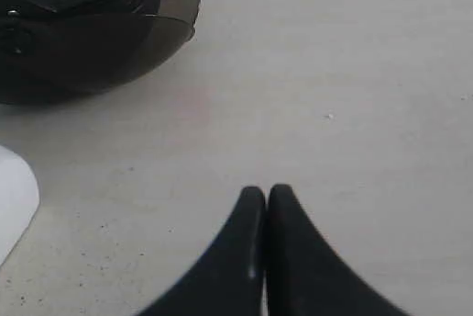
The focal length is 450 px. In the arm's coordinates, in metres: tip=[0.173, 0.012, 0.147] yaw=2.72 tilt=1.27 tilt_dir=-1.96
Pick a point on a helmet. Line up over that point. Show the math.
Helmet: at (69, 15)
Spot straight below the gripper: below the picture
Offset right in the picture ≈ -0.157 m
Offset up in the picture ≈ 0.240 m
Picture right, in the arm's axes = (cos(yaw), sin(yaw)) = (cos(2.72), sin(2.72)) = (-0.912, 0.409)
Picture up, in the arm's axes = (-sin(yaw), cos(yaw)) = (-0.409, -0.912)
Move = offset right × picture right + offset up × picture up = -0.157 × (-0.912, 0.409) + 0.240 × (-0.409, -0.912) = (0.045, -0.283) m
Target = tip + move = (0.173, 0.012) + (0.045, -0.283) = (0.218, -0.271) m
Length of the move = √(0.045² + (-0.283)²) = 0.287 m
Lined up before the move (within 0.02 m)? 0.287 ≥ 0.02, so no
